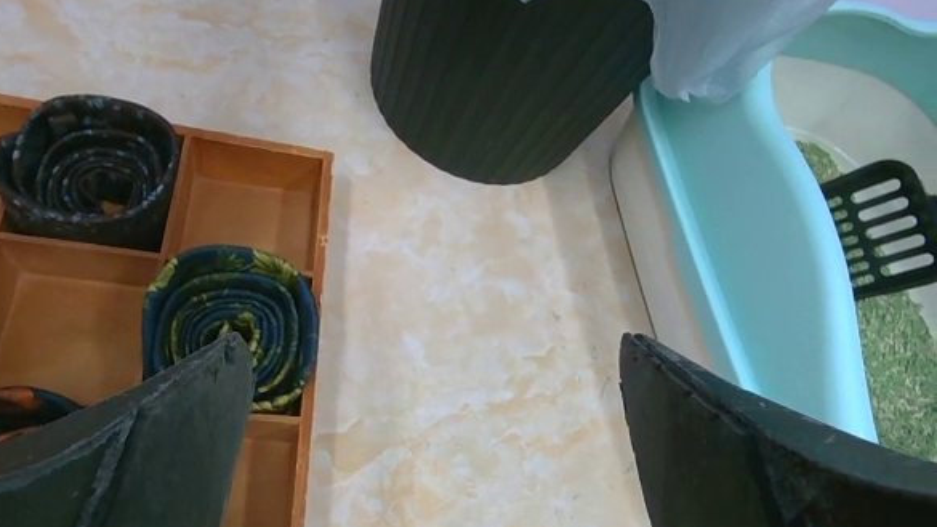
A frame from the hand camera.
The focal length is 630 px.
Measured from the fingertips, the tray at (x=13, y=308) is 31.0 centimeters away.
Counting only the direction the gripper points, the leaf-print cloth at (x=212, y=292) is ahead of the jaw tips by 13.0 centimeters.
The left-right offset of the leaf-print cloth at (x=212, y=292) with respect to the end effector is 12.4 centimeters left.
